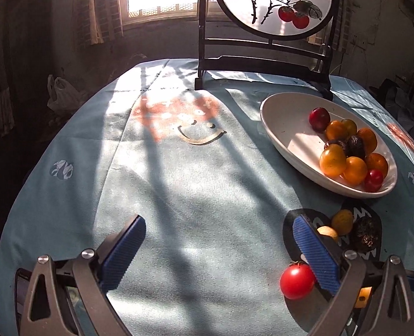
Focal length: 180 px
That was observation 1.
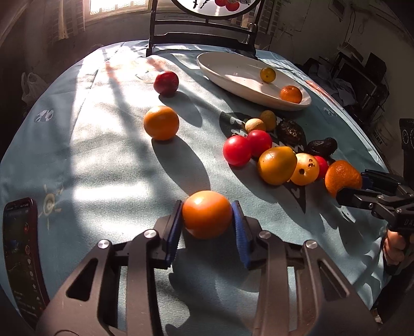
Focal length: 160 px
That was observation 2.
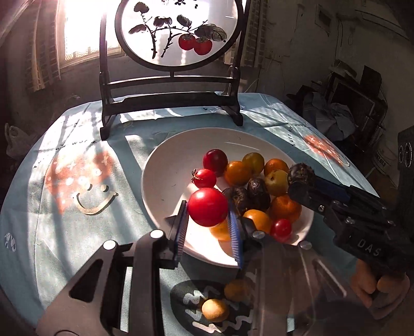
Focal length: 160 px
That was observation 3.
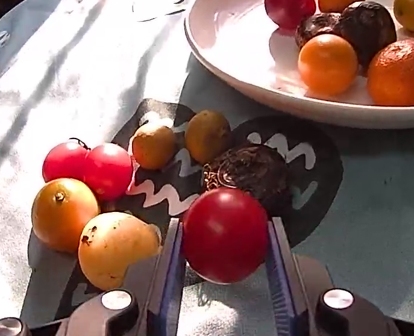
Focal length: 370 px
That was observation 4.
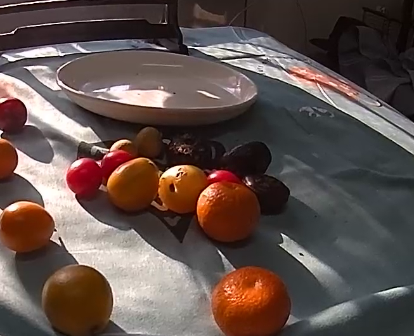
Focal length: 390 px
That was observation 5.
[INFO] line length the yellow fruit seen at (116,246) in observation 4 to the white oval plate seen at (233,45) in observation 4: 18.1 centimeters
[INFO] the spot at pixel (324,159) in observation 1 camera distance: 19.0 centimeters
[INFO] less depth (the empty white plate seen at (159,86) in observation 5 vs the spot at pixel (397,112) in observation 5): the empty white plate seen at (159,86) in observation 5
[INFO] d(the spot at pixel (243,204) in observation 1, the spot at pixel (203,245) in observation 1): 6.0 centimeters
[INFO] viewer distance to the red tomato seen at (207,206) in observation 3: 10.6 centimeters
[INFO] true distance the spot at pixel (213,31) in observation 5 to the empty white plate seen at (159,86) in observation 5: 45.3 centimeters
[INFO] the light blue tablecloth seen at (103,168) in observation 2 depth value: 13.4 centimeters
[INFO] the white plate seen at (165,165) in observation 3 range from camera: 23.9 centimeters
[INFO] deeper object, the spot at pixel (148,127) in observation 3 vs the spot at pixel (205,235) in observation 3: the spot at pixel (148,127) in observation 3
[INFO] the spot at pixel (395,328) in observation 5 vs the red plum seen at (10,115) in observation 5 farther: the red plum seen at (10,115) in observation 5
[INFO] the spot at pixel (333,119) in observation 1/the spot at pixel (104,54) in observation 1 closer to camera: the spot at pixel (333,119) in observation 1
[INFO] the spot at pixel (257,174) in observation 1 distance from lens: 21.2 centimeters
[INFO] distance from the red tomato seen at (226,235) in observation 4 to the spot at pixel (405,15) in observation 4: 22.7 centimeters
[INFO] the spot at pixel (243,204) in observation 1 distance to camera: 18.6 centimeters
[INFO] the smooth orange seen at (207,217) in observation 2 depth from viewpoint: 9.6 centimeters
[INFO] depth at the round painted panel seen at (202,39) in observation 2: 40.4 centimeters
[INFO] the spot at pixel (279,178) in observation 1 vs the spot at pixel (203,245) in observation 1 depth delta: 4.8 centimeters
